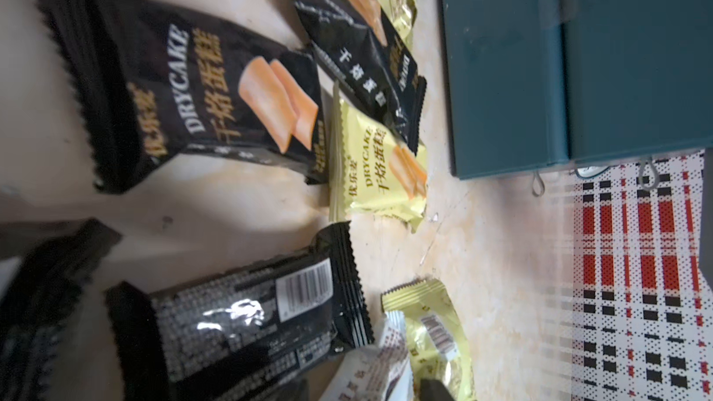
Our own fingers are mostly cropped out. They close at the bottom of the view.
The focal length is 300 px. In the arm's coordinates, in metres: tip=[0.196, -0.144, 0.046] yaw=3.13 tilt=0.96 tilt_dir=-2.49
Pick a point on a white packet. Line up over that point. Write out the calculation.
White packet: pixel (373, 371)
Going straight down, the gripper lands at: (312, 374)
Offset right in the image: about 0.023 m
Offset up in the image: about -0.003 m
Image right, in the arm's axes = (cos(yaw), sin(yaw)) = (cos(3.13), sin(3.13)) = (-1.000, 0.012)
Image up, in the arm's axes = (-sin(yaw), cos(yaw)) = (-0.012, -1.000)
Move = offset right * image right + offset up * image up = 0.023 * (-1.000, 0.012) + (-0.003) * (-0.012, -1.000) = (-0.023, 0.003) m
New position = tip + move = (0.196, -0.144) + (-0.023, 0.003) = (0.173, -0.141) m
Length of the move = sqrt((-0.023)^2 + 0.003^2) = 0.023 m
Lined up to begin with (within 0.02 m)? 0.023 >= 0.02, so no
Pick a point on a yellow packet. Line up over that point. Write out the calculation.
Yellow packet: pixel (438, 344)
Going straight down, the gripper lands at: (312, 374)
Offset right in the image: about 0.078 m
Offset up in the image: about -0.005 m (measured parallel to the ground, though from here the point appears above the landing spot)
Image right, in the arm's axes = (cos(yaw), sin(yaw)) = (cos(3.13), sin(3.13)) = (-1.000, 0.012)
Image up, in the arm's axes = (-sin(yaw), cos(yaw)) = (-0.012, -1.000)
Move = offset right * image right + offset up * image up = 0.078 * (-1.000, 0.012) + (-0.005) * (-0.012, -1.000) = (-0.078, 0.006) m
New position = tip + move = (0.196, -0.144) + (-0.078, 0.006) = (0.118, -0.138) m
Length of the move = sqrt((-0.078)^2 + 0.006^2) = 0.078 m
Lined up to begin with (within 0.02 m)? 0.078 >= 0.02, so no
